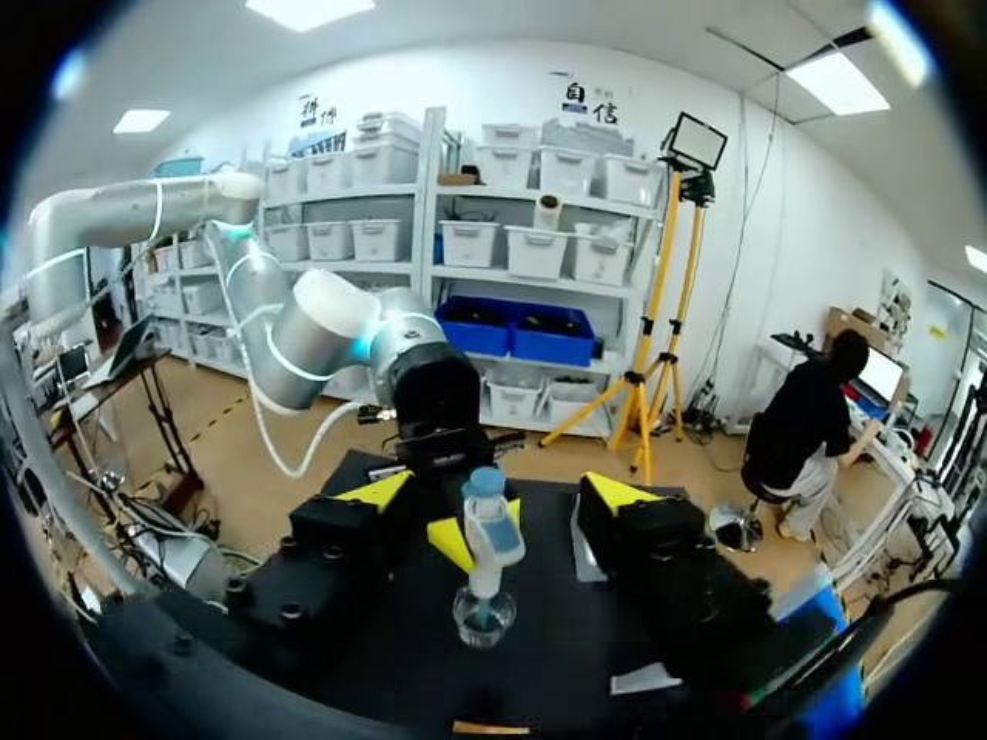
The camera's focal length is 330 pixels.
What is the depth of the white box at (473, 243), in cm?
163.7
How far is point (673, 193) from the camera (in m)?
1.187
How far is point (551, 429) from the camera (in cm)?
187.0
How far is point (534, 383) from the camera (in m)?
1.981
